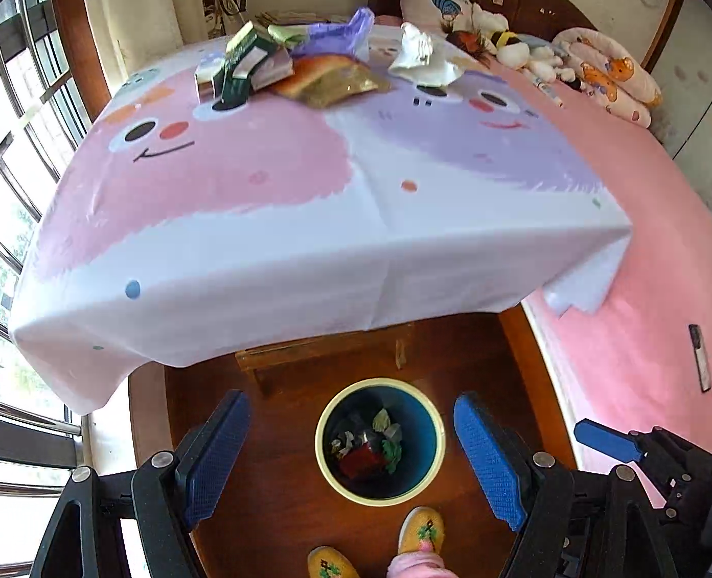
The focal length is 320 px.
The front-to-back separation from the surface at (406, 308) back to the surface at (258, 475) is 0.378m.
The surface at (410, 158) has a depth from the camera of 0.255m.
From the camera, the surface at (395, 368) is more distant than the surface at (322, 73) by 0.547m.
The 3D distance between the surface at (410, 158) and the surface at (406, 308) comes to 0.135m.
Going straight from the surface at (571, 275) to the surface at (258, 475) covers 0.788m.
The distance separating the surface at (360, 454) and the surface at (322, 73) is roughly 0.755m.
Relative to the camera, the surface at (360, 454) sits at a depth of 0.685m.
